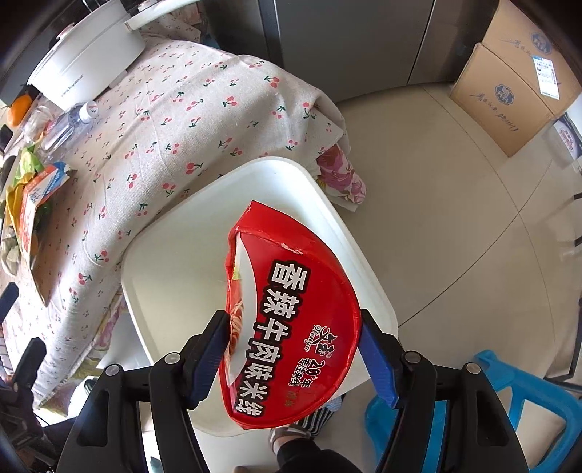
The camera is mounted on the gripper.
Measure the width of the red noodle lid from the image.
(a) 1.7 cm
(b) 3.2 cm
(c) 6.1 cm
(d) 0.9 cm
c

Tell me how far into the scene the red noodle lid sits, measured from the camera.
(a) 6.5 cm
(b) 9.5 cm
b

